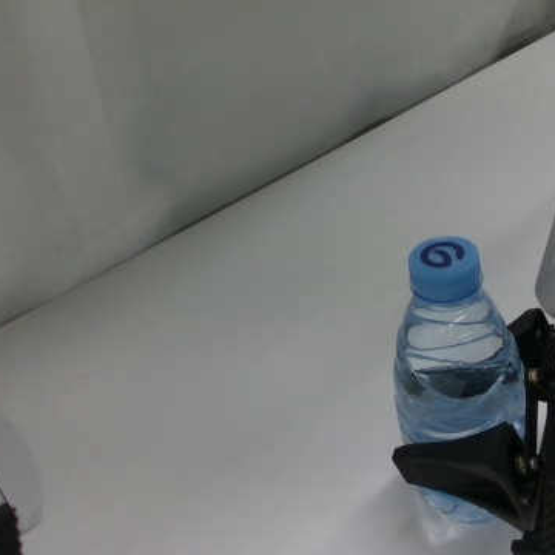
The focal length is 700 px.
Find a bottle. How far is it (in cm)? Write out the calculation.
Location: (457, 363)
Edges: (452, 237), (461, 437)
Size in pixels = √((461 − 452)² + (437 − 237)²) = 200 px
True size ≈ 9.3 cm
Depth = focal length × true size ÷ size in pixels = 700 × 9.3 ÷ 200 = 32.6 cm
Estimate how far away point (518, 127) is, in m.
0.666
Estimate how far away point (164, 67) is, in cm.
50.7
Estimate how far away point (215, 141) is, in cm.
58.1
